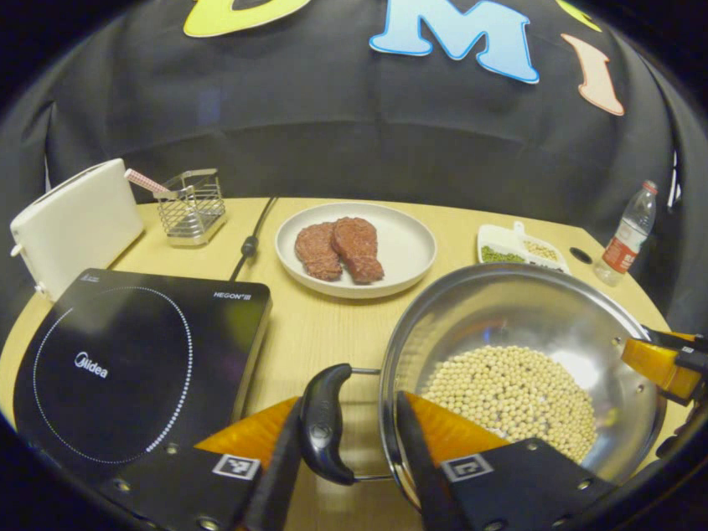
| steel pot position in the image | (x=531, y=317) |
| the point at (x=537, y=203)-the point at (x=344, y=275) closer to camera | the point at (x=344, y=275) |
